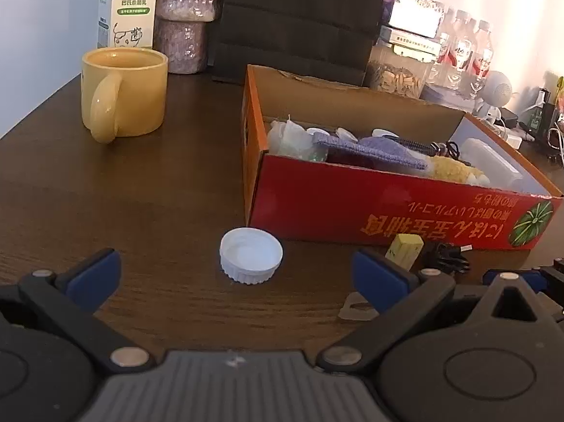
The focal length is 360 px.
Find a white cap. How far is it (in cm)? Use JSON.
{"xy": [251, 255], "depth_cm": 23.0}
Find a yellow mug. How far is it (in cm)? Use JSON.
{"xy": [122, 82], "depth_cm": 33.7}
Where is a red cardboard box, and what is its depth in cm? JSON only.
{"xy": [294, 198], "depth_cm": 24.8}
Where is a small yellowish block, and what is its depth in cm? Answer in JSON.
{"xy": [405, 249], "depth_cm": 23.8}
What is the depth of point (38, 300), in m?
0.074
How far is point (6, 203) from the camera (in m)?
0.251
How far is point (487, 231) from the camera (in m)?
0.272
